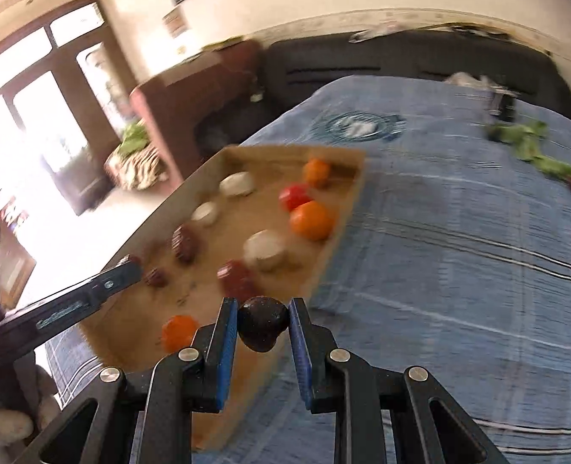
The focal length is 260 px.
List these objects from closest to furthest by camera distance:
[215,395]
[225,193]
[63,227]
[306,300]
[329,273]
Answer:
[215,395] → [306,300] → [329,273] → [225,193] → [63,227]

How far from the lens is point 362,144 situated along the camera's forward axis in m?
0.348

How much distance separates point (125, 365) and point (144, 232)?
0.150 m

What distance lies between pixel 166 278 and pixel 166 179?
162.6cm

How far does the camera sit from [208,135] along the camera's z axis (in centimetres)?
136.2

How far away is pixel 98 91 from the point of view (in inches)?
86.83

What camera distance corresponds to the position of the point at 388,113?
1.340ft

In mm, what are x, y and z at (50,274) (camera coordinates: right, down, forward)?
(-2207, 394, 1707)

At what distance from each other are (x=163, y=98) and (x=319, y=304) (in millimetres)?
1442

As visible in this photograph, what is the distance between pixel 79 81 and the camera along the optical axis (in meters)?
1.922

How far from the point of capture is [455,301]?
16.3 centimetres

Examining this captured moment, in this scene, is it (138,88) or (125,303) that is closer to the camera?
(125,303)

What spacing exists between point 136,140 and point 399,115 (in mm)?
2231

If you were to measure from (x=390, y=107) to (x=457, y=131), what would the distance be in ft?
0.484

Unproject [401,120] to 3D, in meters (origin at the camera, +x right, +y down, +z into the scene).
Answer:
(0.198, -0.186, 0.381)

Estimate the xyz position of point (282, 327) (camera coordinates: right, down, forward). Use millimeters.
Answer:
(-1, 42, 112)

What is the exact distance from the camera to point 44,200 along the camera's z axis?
2.068 metres

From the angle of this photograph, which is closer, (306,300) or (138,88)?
(306,300)

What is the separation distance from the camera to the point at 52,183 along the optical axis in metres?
2.069

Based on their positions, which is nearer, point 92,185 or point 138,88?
point 138,88

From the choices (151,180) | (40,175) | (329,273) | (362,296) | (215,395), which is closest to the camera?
(215,395)

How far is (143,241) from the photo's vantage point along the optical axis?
0.265m

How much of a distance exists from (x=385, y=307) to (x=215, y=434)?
0.142 meters
